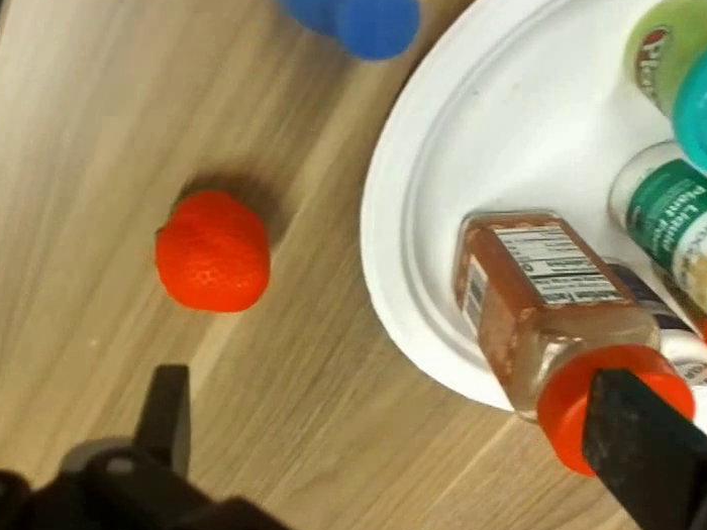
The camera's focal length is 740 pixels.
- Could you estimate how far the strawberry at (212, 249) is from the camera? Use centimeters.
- The strawberry at (212, 249) lies at roughly 25.7 cm from the camera.
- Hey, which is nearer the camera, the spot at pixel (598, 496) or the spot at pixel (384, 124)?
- In this photo, of the spot at pixel (598, 496) and the spot at pixel (384, 124), the one closer to the camera is the spot at pixel (384, 124).
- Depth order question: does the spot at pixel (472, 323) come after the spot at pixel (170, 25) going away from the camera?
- Yes.
